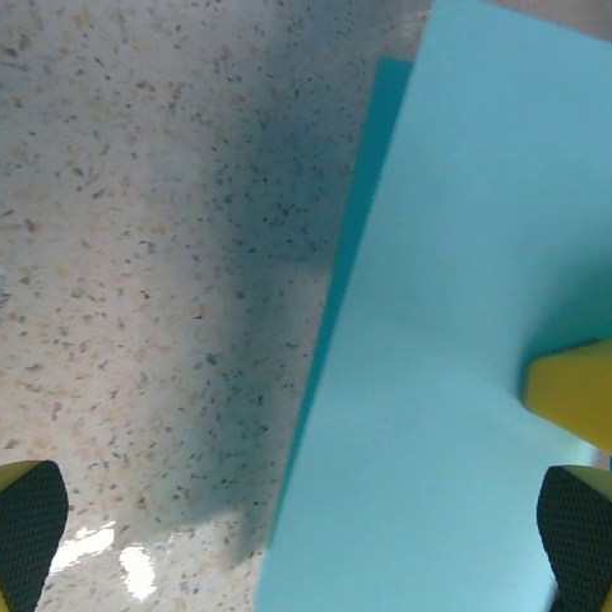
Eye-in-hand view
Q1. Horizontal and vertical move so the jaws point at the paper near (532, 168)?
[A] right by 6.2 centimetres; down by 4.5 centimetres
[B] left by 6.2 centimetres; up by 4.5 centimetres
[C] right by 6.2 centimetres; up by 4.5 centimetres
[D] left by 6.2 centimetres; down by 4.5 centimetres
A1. C

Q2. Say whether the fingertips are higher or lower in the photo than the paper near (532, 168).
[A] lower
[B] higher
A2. A

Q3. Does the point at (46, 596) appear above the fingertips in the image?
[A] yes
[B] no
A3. B

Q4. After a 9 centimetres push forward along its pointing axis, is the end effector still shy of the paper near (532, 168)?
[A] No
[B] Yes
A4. A

